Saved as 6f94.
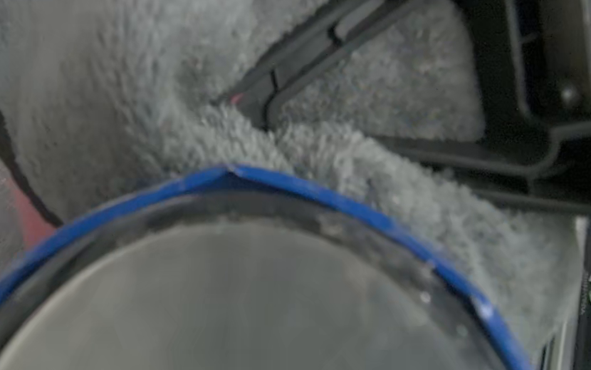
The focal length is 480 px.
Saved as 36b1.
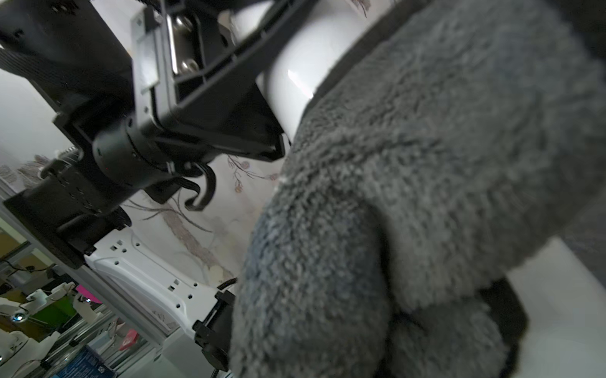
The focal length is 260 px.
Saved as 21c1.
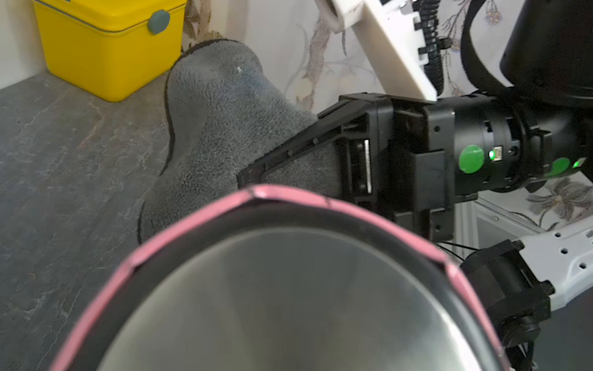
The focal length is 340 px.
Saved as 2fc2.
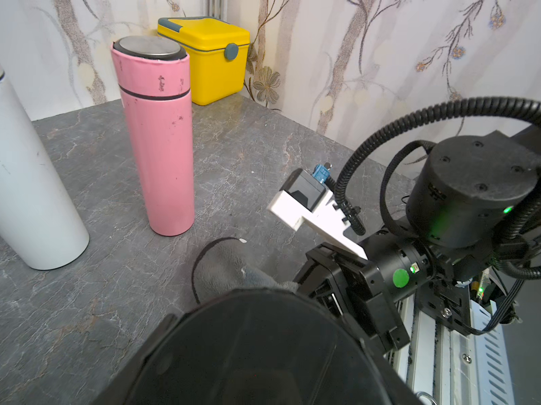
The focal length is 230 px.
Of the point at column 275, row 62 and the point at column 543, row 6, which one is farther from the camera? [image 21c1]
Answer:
the point at column 275, row 62
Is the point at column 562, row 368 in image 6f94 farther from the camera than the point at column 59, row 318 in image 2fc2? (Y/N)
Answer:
Y
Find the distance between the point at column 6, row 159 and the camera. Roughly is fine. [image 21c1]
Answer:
45 cm
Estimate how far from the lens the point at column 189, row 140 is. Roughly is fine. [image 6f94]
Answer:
8 cm
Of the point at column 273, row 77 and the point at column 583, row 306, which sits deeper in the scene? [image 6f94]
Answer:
the point at column 583, row 306
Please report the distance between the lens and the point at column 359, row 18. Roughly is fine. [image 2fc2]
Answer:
54 cm
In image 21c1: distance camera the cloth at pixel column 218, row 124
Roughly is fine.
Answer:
18 cm
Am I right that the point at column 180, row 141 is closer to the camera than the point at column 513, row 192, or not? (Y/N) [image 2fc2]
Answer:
N
